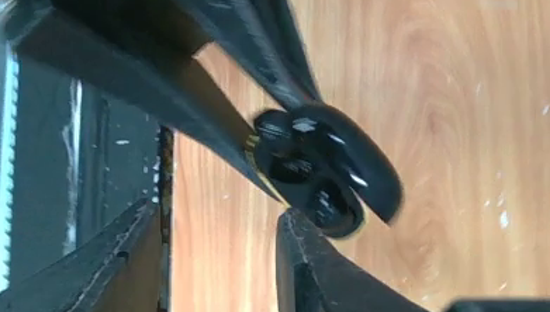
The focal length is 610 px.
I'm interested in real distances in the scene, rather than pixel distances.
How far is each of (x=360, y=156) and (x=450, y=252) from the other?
0.188 meters

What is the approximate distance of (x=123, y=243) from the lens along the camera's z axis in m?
0.112

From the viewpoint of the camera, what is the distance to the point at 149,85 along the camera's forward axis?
20.9 centimetres

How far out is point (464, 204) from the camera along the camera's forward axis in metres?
0.370

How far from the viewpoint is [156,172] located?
0.418 metres

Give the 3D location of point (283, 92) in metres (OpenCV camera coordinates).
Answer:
(0.003, -0.023, 0.216)

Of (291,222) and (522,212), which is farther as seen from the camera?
(522,212)

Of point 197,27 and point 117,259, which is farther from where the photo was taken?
point 197,27

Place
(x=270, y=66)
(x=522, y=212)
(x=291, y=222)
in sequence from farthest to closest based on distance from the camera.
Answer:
(x=522, y=212), (x=270, y=66), (x=291, y=222)

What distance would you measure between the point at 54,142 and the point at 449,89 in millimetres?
276

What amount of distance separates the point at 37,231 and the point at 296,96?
28.9 centimetres

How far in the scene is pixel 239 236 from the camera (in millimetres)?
400

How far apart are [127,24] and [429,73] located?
0.729ft

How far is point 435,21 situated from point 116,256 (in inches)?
12.72

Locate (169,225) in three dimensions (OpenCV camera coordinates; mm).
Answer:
(-73, 48, 413)

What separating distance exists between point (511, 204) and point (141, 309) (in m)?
0.291

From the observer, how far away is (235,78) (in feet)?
1.357

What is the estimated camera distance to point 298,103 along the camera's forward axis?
8.56 inches

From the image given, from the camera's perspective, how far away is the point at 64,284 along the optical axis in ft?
0.299

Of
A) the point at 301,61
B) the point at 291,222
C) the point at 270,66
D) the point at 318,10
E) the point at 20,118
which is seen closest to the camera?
the point at 291,222

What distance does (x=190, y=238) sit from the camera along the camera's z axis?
16.03 inches

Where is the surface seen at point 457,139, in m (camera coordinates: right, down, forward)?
(0.111, -0.010, 0.374)

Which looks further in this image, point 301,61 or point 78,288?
point 301,61
